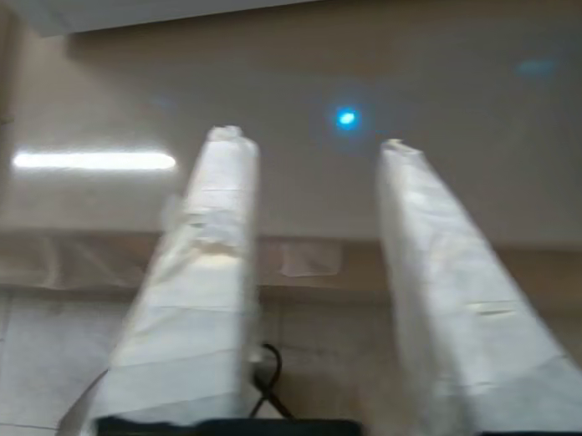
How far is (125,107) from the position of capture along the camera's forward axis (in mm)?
330

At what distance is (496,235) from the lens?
0.29 meters

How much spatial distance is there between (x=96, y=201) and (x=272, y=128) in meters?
0.11

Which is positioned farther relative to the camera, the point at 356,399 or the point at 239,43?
the point at 356,399

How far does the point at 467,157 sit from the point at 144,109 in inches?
7.52

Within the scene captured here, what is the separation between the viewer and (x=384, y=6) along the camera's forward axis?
32.0cm

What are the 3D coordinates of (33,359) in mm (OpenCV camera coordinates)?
(-614, 335, 1276)

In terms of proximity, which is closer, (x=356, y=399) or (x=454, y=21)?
(x=454, y=21)

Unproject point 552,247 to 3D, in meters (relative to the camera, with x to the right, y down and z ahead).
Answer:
(0.134, 0.015, 0.286)

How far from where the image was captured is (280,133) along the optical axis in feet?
1.03

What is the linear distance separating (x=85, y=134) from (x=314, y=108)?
0.467 ft

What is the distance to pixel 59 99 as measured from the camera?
0.34m

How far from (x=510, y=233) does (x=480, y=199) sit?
2.3 cm

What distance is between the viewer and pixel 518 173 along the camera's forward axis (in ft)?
0.96

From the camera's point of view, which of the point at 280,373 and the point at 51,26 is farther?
the point at 280,373

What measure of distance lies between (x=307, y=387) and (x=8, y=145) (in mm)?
959

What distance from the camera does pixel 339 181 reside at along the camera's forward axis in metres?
0.30

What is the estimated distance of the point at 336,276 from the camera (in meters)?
0.79

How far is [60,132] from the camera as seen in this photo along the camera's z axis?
33.3 cm

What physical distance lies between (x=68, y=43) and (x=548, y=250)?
31.3 centimetres

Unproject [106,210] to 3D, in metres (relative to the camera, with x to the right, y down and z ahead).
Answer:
(-0.110, -0.005, 0.319)
